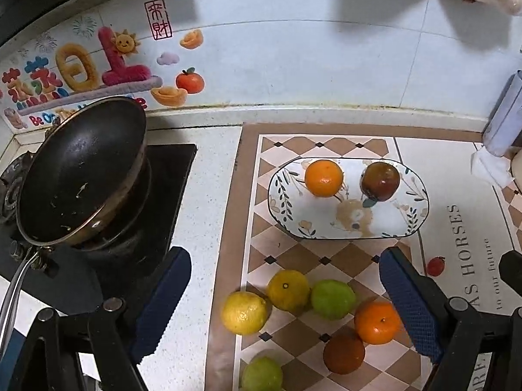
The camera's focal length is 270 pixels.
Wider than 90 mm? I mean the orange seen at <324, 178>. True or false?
false
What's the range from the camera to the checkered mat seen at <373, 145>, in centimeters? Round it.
about 53 cm
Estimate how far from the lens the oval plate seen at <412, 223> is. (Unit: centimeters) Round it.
about 40 cm
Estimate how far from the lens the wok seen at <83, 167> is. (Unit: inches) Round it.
about 17 in
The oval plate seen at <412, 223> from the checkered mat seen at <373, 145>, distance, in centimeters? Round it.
about 20 cm
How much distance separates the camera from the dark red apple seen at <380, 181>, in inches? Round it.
about 16 in
